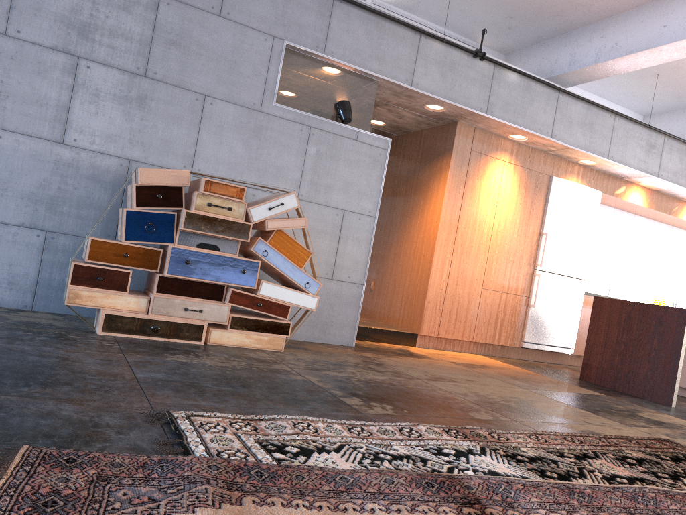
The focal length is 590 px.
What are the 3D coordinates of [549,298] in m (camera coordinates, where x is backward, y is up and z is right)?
(-7.82, -0.36, 2.38)

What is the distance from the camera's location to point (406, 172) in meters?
7.84

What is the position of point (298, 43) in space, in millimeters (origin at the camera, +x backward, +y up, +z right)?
(-5505, 2107, -650)

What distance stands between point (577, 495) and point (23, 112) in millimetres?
4593

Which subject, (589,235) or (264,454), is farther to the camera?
(589,235)

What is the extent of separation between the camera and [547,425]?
148 inches

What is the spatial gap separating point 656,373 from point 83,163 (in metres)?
5.62

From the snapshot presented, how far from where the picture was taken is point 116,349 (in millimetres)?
3718

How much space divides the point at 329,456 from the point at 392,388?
185 centimetres

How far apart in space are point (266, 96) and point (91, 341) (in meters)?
2.72

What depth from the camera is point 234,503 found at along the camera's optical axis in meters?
1.69

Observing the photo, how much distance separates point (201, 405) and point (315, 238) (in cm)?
311

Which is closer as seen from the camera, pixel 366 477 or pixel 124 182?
pixel 366 477

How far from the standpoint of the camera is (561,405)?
4.66 meters

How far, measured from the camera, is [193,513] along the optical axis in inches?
61.6

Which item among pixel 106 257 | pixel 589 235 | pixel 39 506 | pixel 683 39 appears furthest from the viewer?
pixel 589 235

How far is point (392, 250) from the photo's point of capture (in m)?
7.82

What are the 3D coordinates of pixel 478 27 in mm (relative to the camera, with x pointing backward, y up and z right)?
(-7267, 2978, 1350)

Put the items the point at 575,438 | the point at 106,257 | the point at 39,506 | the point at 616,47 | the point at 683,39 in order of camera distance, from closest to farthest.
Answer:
the point at 39,506
the point at 575,438
the point at 106,257
the point at 683,39
the point at 616,47

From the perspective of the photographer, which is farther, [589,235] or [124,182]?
[589,235]

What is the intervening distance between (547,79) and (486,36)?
0.97 meters

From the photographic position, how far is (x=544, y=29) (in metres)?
7.01

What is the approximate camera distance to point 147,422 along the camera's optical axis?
2.36 m
